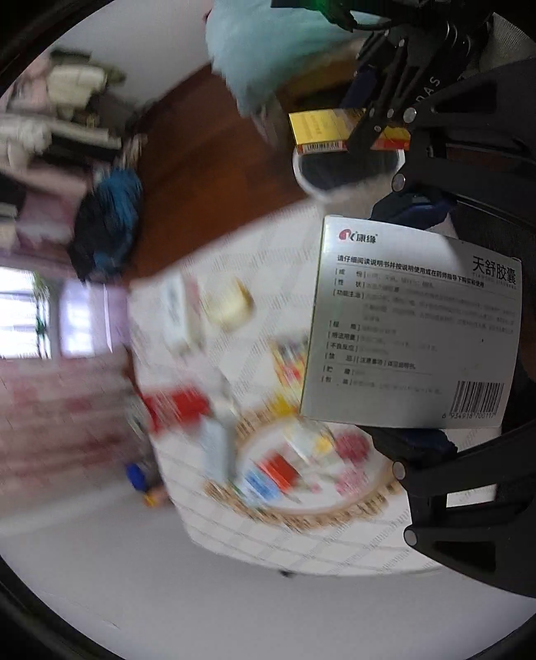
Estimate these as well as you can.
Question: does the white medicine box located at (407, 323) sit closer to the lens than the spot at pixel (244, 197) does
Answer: yes

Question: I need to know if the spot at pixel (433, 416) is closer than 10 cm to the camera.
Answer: yes

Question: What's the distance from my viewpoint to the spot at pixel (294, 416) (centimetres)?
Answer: around 29.1 cm

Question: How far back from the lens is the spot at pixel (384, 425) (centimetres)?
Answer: around 7.9 cm

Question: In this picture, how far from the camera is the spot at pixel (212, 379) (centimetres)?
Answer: around 34.2 cm

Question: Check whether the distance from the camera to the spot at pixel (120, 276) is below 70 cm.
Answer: no

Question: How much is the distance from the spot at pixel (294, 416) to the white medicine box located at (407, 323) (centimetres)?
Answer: around 24.2 cm

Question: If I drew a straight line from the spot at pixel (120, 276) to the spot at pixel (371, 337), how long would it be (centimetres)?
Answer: around 147.4 cm

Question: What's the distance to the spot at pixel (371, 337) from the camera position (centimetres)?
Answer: around 7.8 cm

